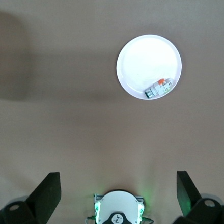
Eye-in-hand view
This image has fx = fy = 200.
Question: Tell me the end-effector-frame translation to the plate at x=143, y=58. Use metres. Reply in plain English.
Answer: Move the gripper 0.049 m to the right, 0.139 m up and 0.418 m forward.

